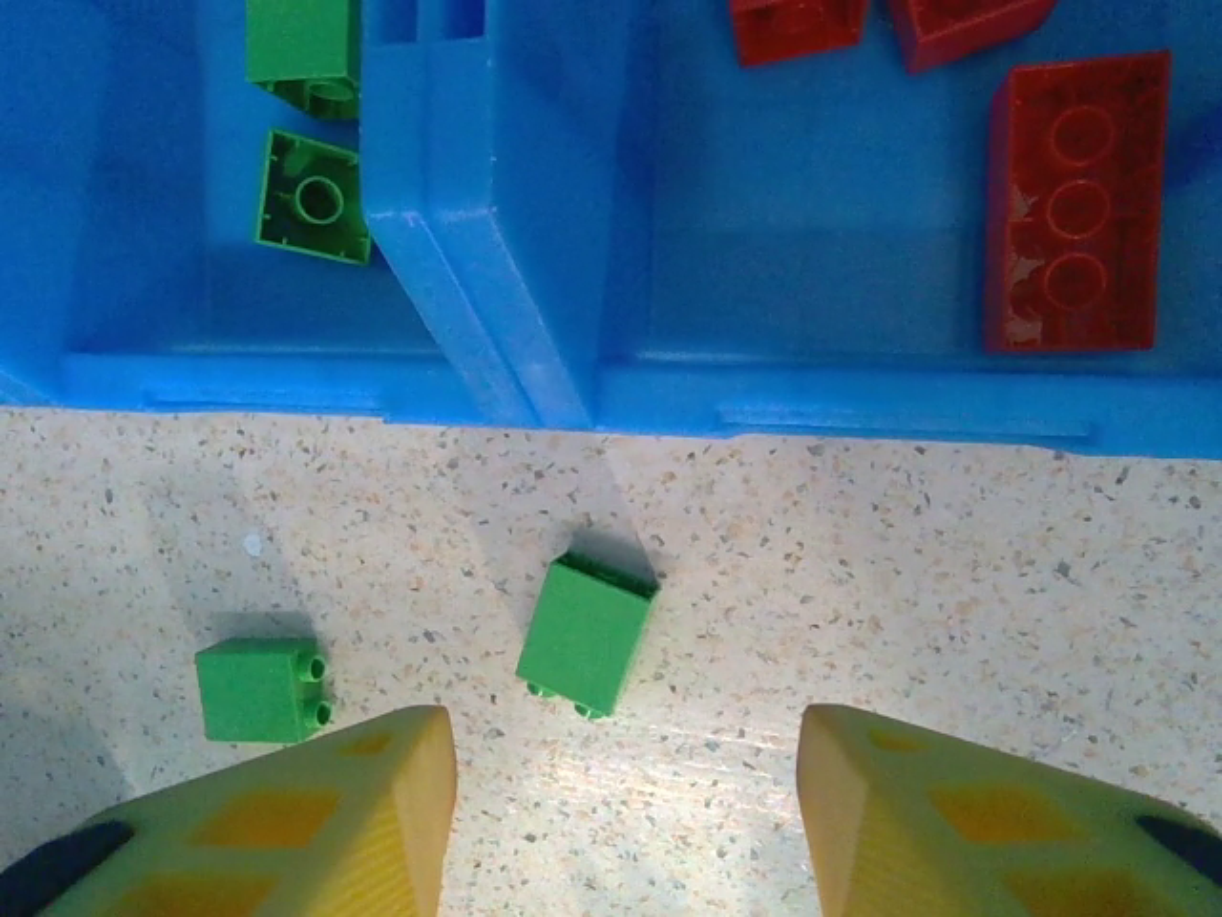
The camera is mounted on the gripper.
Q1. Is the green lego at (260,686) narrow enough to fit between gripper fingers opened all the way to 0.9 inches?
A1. No.

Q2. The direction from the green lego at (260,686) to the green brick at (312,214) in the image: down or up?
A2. Up.

